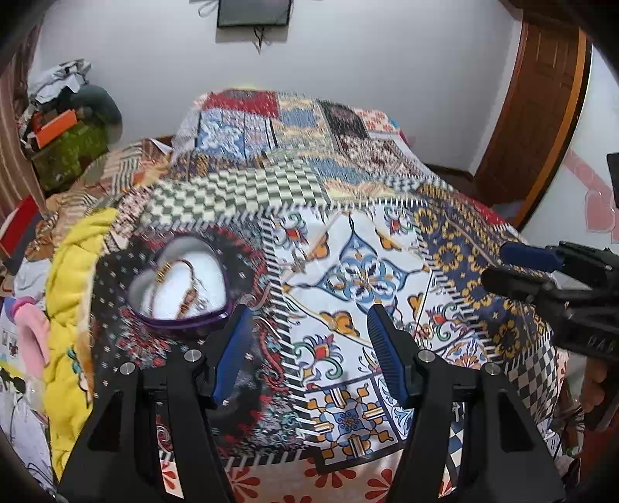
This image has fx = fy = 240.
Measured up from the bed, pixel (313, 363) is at 0.0 cm.
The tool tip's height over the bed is 7.9 cm.
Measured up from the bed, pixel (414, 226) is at 2.0 cm.
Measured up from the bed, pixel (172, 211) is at 1.5 cm.
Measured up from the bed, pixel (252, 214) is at 1.8 cm.
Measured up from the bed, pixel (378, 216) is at 2.6 cm.
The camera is 19.4 cm above the bed.
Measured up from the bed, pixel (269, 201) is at 2.7 cm.
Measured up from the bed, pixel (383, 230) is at 1.7 cm.
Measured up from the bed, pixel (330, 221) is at 2.5 cm.
